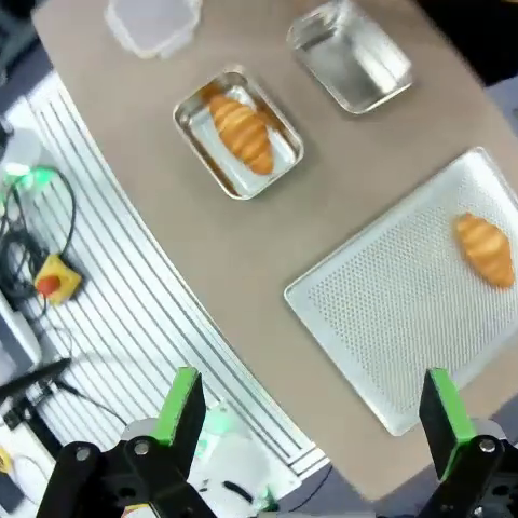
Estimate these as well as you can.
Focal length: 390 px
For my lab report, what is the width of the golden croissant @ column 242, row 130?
about 6.5cm
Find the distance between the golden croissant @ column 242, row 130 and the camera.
about 53.4cm
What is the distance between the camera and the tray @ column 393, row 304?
about 59.7cm
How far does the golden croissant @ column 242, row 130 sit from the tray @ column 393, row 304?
about 34.8cm
